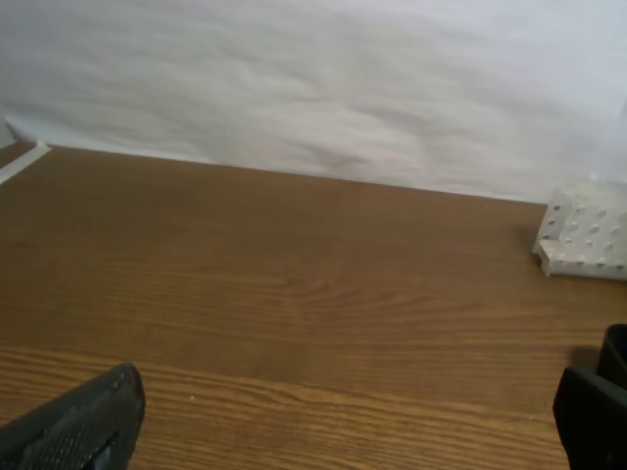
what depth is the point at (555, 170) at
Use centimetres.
It's roughly 57.4 centimetres from the lens.

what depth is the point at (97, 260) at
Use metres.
It's roughly 0.437 metres from the lens.

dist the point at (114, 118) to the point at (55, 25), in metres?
About 0.136 metres, straight-line.

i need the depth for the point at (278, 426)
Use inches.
The depth is 11.1 inches.

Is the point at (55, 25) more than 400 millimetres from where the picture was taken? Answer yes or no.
yes

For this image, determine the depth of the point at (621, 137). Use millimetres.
Roughly 540 millimetres.

